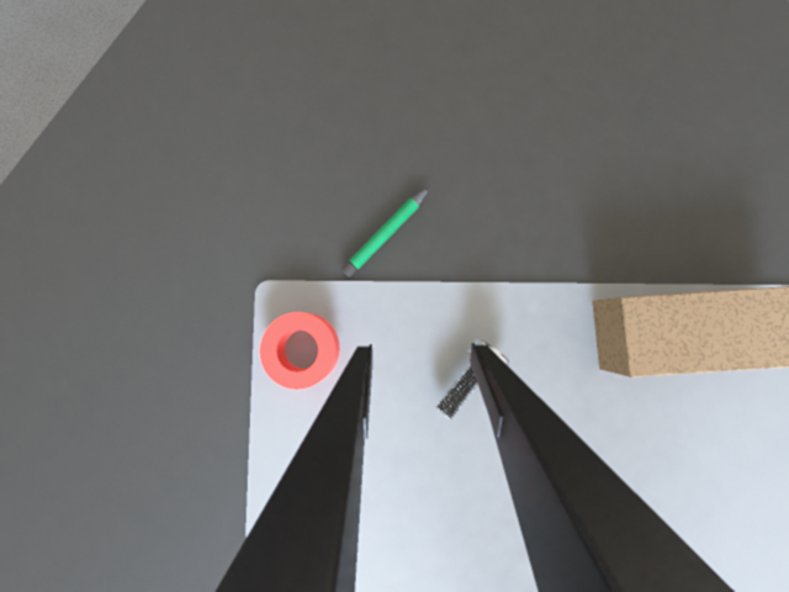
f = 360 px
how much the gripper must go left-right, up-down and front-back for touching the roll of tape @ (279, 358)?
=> Move the gripper 95 millimeters left, 90 millimeters down and 125 millimeters forward.
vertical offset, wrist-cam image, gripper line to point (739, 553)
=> It's 220 millimeters down.
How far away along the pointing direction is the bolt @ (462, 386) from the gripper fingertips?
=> Close to 107 millimeters.
